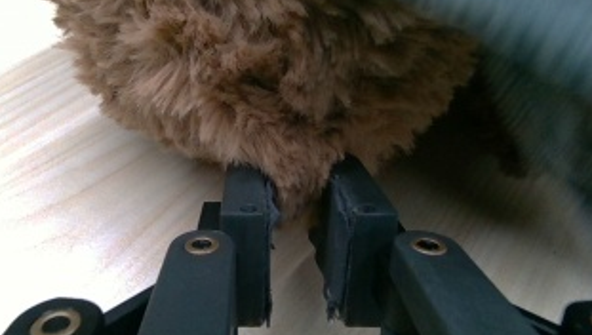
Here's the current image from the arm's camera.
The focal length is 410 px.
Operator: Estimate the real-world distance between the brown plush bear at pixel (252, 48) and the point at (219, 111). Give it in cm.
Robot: That's roughly 1.5 centimeters.
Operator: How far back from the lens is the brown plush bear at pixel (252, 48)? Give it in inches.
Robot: I'd say 3.2 inches.
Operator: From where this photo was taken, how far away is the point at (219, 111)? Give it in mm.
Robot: Looks like 86 millimeters.
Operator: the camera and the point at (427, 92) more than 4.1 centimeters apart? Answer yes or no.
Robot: yes
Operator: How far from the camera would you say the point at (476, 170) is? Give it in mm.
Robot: That's 166 millimeters.
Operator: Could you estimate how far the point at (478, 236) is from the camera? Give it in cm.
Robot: 14.6 centimeters from the camera.
